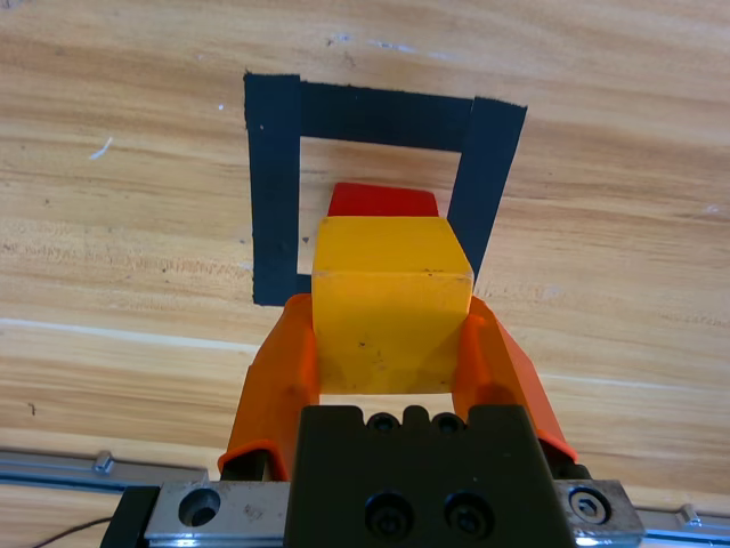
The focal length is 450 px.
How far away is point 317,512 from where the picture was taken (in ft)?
0.212

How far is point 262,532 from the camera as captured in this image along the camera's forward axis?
73mm

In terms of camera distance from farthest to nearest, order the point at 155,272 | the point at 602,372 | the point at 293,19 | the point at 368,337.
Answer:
the point at 602,372 → the point at 155,272 → the point at 293,19 → the point at 368,337

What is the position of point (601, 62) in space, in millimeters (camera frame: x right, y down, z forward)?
(81, -76, 152)

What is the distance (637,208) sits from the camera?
0.181 m

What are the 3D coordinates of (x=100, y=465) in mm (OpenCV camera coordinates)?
(-168, 116, 282)

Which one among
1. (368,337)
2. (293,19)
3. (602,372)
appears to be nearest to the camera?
(368,337)

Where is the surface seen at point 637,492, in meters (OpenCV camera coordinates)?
(0.181, 0.139, 0.293)

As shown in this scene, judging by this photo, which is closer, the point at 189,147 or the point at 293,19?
the point at 293,19

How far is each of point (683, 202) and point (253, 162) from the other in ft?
0.571

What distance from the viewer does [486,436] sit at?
7.6 centimetres

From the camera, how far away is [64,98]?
6.52 inches

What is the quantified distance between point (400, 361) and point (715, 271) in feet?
0.530

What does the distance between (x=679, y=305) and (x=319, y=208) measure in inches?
6.80

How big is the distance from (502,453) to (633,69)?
0.483 feet

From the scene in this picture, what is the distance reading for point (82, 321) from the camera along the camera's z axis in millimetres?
226

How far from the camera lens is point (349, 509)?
0.213 feet

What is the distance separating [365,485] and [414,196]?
12.9cm

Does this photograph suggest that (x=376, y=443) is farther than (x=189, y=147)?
No

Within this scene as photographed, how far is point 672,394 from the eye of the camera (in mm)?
241

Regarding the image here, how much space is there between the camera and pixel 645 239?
0.189 m

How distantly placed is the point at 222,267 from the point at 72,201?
6.8cm

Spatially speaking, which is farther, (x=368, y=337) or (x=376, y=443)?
(x=368, y=337)
